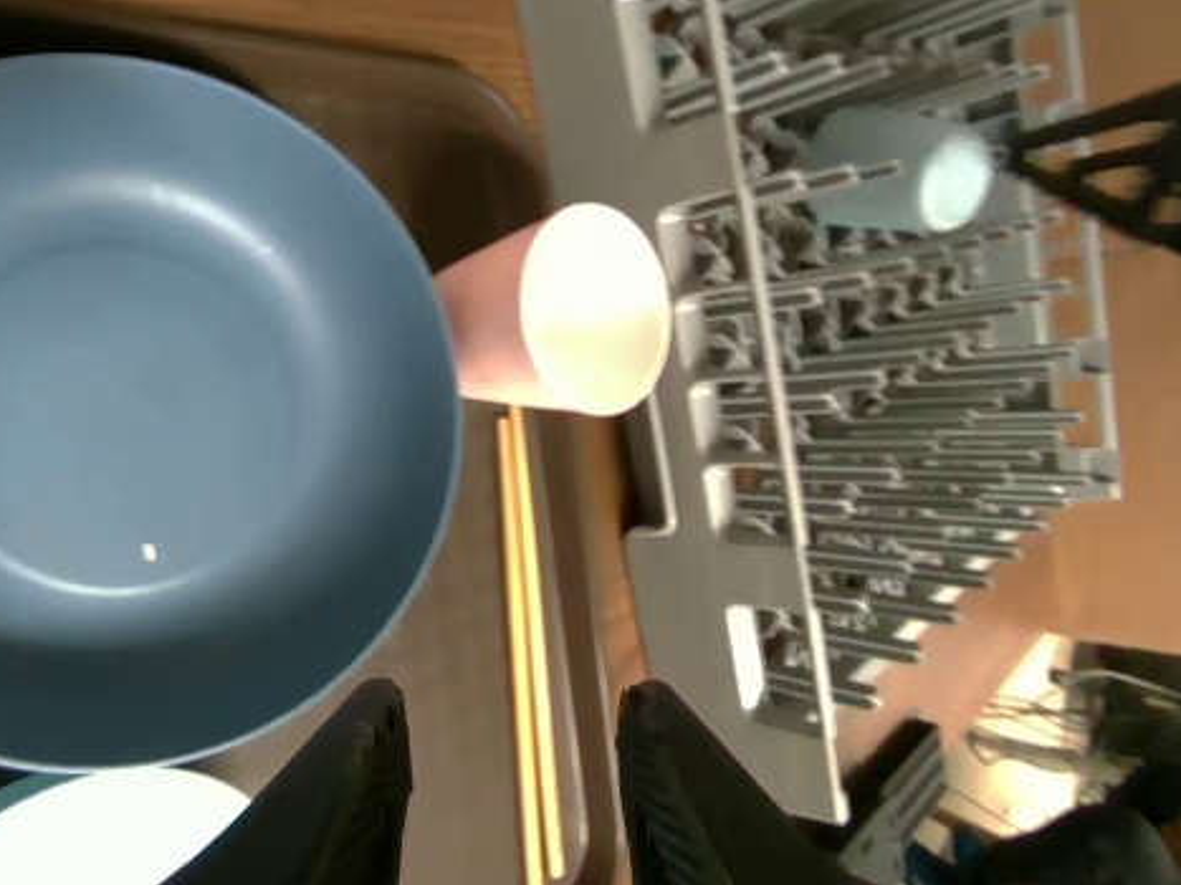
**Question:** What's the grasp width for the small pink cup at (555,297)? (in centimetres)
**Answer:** 8 cm

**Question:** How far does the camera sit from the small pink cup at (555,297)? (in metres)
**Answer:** 0.32 m

